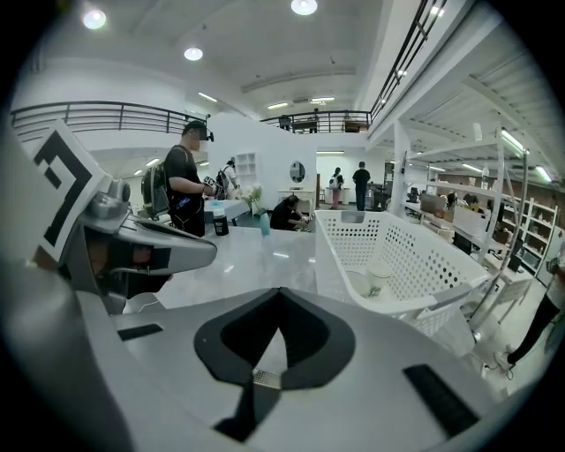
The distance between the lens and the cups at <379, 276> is 0.3 meters.
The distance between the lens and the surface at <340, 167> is 4.7 meters.
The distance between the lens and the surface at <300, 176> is 3.5 meters.
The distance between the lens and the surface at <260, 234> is 0.8 meters.
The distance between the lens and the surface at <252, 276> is 0.4 meters.
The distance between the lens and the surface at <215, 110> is 4.1 meters.
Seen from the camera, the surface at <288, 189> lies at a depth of 3.7 meters.
